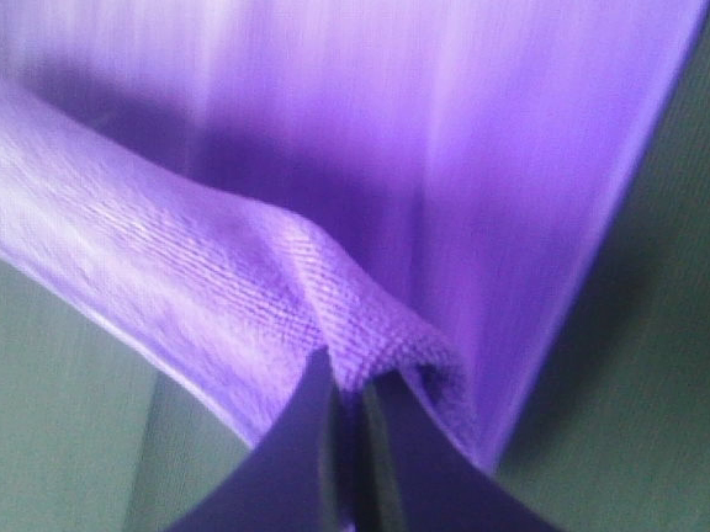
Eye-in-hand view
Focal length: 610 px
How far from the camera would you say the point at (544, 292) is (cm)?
18.4cm
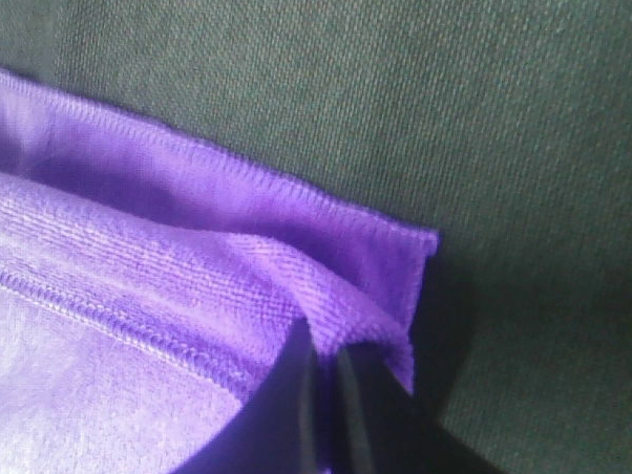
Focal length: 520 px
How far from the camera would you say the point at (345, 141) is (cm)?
15.0cm
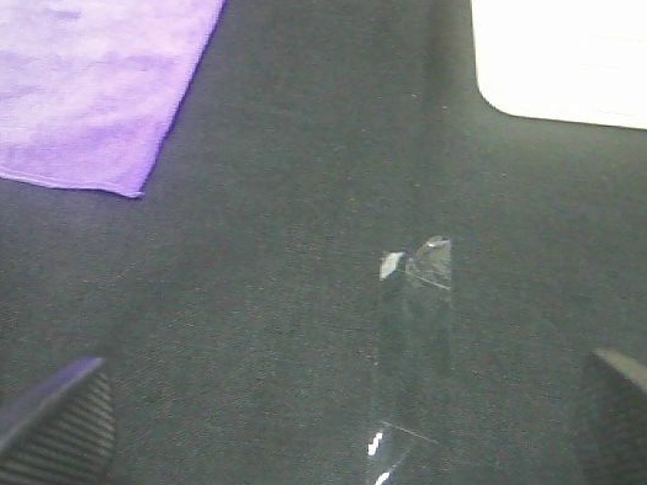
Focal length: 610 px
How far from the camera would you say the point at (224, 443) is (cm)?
32.9cm
